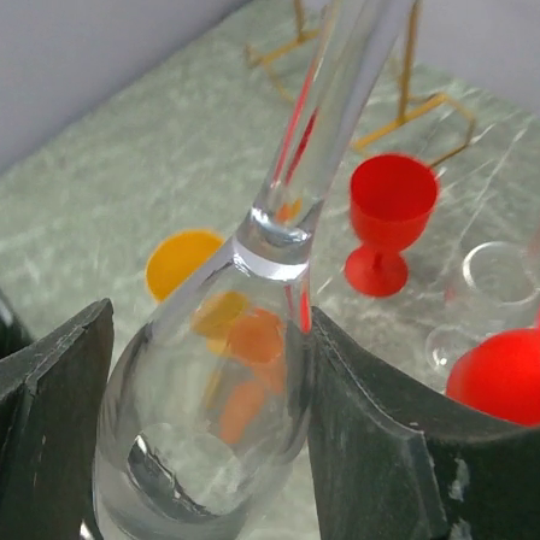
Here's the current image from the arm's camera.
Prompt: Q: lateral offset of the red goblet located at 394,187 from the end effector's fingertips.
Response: right by 179 mm

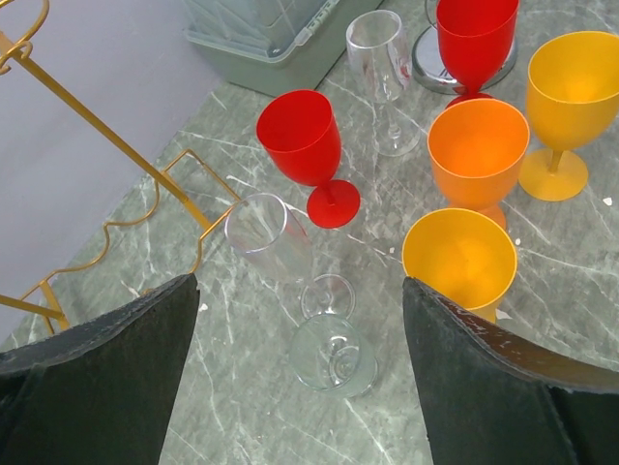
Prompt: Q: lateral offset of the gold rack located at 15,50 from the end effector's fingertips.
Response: left by 234 mm

